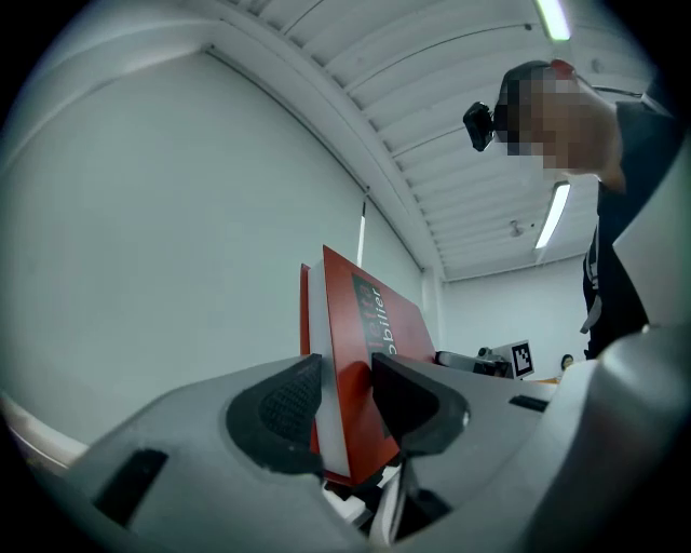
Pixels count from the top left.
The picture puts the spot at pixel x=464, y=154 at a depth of 114 centimeters.
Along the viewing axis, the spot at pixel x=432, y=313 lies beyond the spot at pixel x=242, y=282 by 169 centimeters.
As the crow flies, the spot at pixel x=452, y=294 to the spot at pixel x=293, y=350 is 330 centimeters.
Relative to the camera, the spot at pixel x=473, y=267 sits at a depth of 273 centimeters.
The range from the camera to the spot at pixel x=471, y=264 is 270 centimeters.
